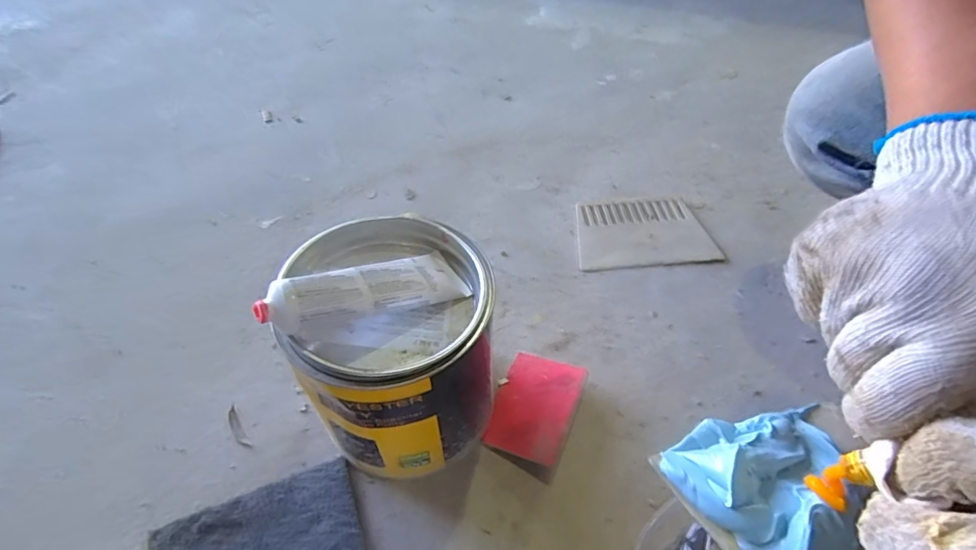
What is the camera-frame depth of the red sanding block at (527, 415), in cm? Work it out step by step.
Edges: (551, 359), (517, 456)
True size across the line of sight ≈ 9.4 cm
Size in the image = sqrt((551 - 517)^2 + (456 - 359)^2) = 103 px
Focal length ≈ 500 px
Distance from the camera = focal length * true size / size in the image = 500 * 9.4 / 103 = 45.6 cm
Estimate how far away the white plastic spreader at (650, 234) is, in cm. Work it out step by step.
Edges: (578, 264), (723, 253)
True size across the line of sight ≈ 17.8 cm
Size in the image = sqrt((723 - 578)^2 + (264 - 253)^2) = 145 px
Distance from the camera = focal length * true size / size in the image = 500 * 17.8 / 145 = 61.4 cm
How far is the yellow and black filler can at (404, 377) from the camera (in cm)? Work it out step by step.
Edges: (382, 217), (382, 478)
True size across the line of sight ≈ 21.0 cm
Size in the image = 478 - 217 = 261 px
Distance from the camera = focal length * true size / size in the image = 500 * 21.0 / 261 = 40.2 cm
